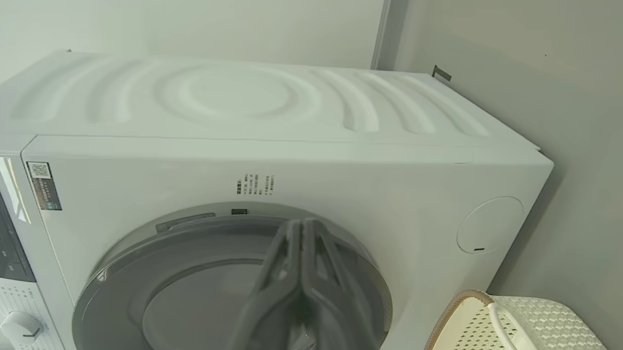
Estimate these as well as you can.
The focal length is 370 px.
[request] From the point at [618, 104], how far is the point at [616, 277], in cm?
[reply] I'd say 18.6 cm.
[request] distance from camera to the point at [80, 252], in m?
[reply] That's 0.386 m.
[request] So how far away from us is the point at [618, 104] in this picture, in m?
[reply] 0.395 m, roughly.
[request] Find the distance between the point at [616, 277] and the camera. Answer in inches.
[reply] 15.8 in, roughly.
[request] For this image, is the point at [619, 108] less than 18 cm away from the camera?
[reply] Nope
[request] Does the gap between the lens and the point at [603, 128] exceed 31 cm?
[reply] Yep
